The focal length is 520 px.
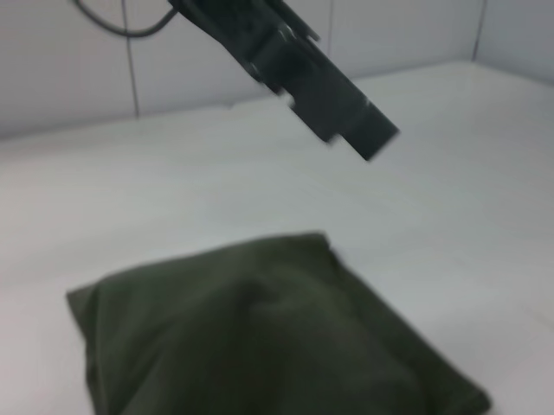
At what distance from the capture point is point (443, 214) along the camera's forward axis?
0.60 meters

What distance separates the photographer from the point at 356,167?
28.05 inches

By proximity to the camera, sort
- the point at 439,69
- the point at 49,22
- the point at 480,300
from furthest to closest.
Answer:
the point at 439,69
the point at 49,22
the point at 480,300

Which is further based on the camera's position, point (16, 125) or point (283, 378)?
point (16, 125)

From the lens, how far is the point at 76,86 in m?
0.84

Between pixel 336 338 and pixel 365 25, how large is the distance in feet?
2.55

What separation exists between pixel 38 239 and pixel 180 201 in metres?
0.16

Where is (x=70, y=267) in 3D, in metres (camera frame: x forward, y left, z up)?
(0.517, 0.207, -0.057)

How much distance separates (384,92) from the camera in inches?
39.05

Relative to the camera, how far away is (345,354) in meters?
0.41

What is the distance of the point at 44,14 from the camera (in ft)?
2.55

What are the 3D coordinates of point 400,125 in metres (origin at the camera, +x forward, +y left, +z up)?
(0.847, -0.191, 0.134)

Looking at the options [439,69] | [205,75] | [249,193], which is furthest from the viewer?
[439,69]

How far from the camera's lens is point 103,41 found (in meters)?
0.83

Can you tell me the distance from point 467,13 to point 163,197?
0.83 m

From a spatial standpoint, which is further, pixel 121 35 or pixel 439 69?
pixel 439 69

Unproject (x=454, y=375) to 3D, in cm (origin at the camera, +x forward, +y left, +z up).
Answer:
(39.2, -12.8, -12.4)

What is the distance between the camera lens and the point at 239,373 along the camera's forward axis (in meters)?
0.39

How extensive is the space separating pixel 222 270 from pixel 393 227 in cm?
19.6

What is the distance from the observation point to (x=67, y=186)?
0.67 m

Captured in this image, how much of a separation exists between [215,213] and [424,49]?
738 millimetres

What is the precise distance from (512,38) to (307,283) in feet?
2.87

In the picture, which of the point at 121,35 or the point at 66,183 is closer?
the point at 66,183
